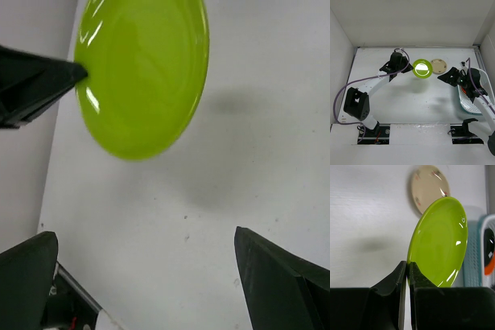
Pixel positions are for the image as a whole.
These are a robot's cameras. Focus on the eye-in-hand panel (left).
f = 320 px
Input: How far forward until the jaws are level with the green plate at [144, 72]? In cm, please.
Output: 14.9cm
